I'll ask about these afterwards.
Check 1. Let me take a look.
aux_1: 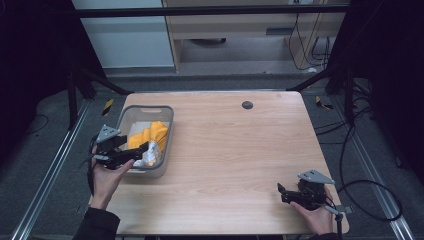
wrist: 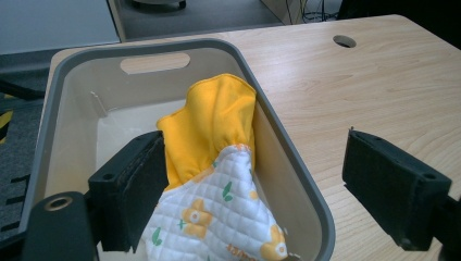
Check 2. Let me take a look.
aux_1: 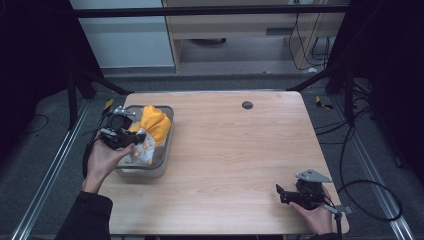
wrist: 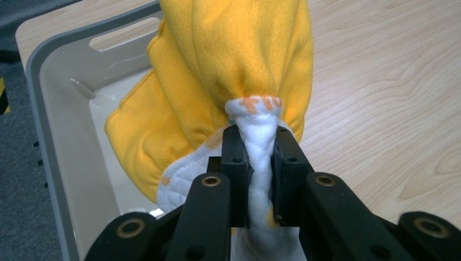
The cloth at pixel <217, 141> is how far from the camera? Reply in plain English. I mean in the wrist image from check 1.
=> The depth of the cloth at pixel <217, 141> is 19.6 centimeters.
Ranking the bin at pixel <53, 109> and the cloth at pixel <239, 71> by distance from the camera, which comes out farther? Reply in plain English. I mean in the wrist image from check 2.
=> Between the bin at pixel <53, 109> and the cloth at pixel <239, 71>, the one lying at greater depth is the bin.
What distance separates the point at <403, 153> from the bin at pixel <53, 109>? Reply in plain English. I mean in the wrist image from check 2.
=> The estimated distance from the bin at pixel <53, 109> to the point at <403, 153> is 39.2 centimeters.
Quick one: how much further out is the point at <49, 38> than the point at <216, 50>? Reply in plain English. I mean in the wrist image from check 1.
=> The point at <49, 38> sits deeper in the scene than the point at <216, 50>, by 89.1 centimeters.
